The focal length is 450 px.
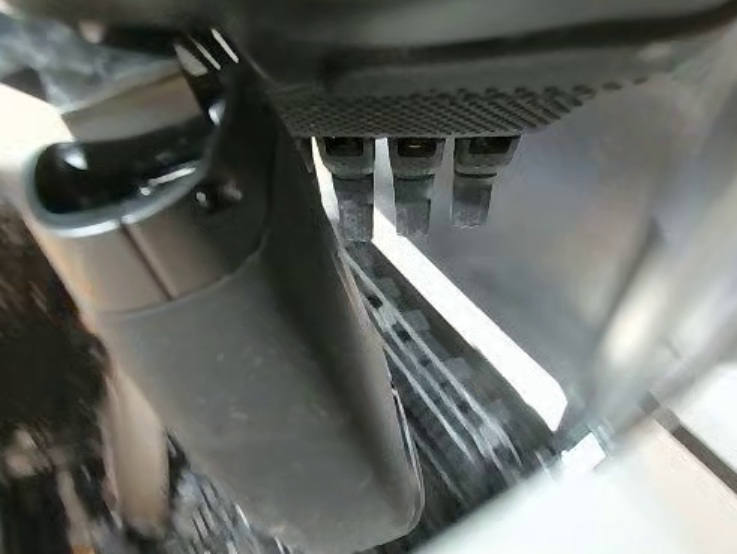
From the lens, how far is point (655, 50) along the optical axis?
6.2 centimetres

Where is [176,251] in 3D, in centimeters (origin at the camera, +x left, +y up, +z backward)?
(2.1, 0.3, -5.2)

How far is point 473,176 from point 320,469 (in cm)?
10.3

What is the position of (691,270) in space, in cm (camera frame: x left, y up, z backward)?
(-19.4, 0.3, -27.1)

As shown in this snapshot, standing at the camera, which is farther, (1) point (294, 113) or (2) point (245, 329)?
(1) point (294, 113)

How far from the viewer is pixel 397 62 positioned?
0.217 ft

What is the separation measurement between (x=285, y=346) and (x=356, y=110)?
0.044 meters

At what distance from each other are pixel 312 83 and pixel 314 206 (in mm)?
19

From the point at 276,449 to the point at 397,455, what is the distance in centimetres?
2.8

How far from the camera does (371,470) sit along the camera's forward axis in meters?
0.083

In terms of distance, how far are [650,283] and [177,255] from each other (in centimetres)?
31.8

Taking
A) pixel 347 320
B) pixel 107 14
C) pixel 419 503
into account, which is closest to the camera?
pixel 107 14

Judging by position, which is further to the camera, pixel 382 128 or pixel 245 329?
pixel 382 128

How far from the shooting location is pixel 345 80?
7.1cm

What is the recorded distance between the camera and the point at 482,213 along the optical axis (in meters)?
0.161

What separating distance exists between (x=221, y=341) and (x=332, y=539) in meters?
0.062

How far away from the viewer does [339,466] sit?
78 mm

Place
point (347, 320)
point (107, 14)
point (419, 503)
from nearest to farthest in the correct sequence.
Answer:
point (107, 14)
point (347, 320)
point (419, 503)

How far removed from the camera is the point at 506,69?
2.67 inches

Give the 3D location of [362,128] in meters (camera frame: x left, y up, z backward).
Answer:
(0.001, 0.028, -0.090)

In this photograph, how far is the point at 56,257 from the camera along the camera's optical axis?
0.184 ft

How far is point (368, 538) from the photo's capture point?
0.098 meters
